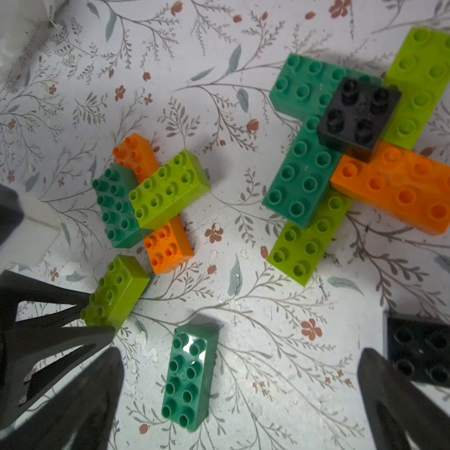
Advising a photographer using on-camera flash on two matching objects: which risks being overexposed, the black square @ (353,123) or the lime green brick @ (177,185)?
the black square
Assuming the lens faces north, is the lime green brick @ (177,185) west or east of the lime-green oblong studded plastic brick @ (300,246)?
west
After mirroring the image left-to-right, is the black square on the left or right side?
left
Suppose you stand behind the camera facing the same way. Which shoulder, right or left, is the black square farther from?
left
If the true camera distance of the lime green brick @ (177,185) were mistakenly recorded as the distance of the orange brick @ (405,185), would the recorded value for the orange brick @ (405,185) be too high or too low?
too high
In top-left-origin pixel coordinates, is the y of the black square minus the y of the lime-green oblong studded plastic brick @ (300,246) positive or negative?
negative
